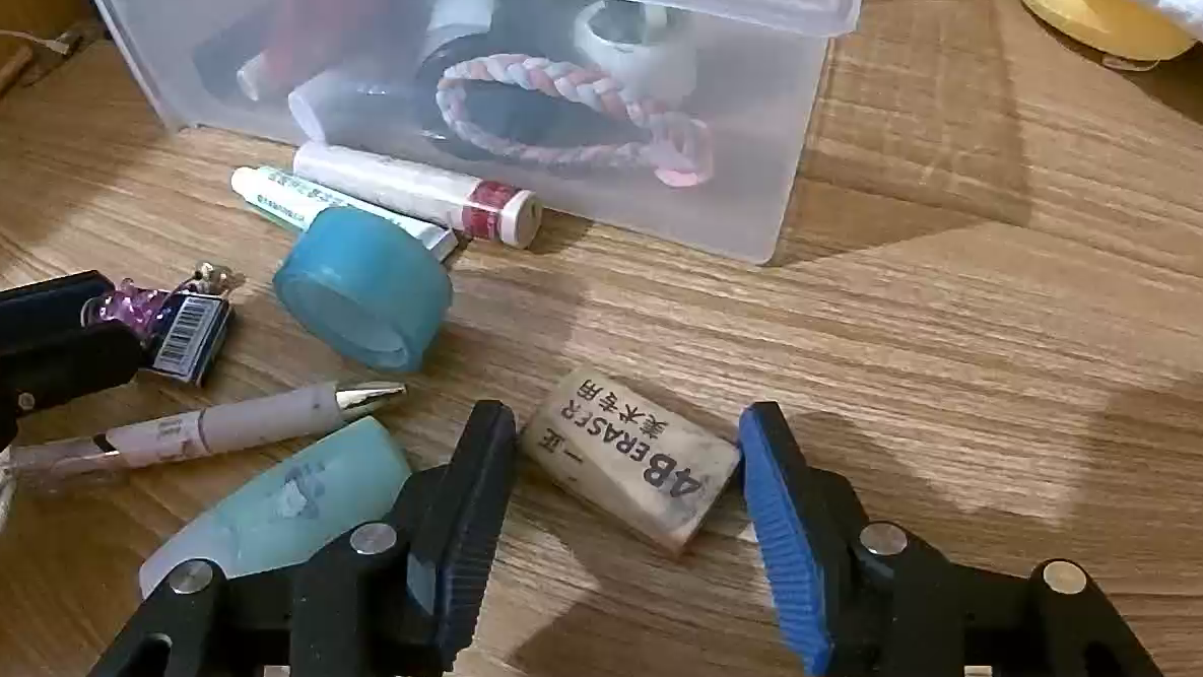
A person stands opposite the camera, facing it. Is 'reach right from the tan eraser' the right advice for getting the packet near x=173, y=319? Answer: Yes.
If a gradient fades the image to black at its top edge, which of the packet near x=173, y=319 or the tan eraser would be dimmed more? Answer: The packet.
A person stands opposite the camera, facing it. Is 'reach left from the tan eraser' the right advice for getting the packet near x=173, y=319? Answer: No.
